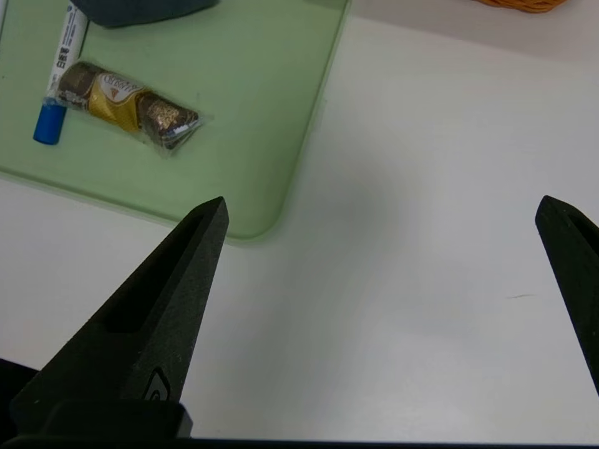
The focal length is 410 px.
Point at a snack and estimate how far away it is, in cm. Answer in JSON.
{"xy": [94, 89], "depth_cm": 32.4}
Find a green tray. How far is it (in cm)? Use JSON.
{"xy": [235, 58], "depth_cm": 36.1}
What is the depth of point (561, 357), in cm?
31.1
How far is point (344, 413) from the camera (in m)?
0.311
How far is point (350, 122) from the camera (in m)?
0.349
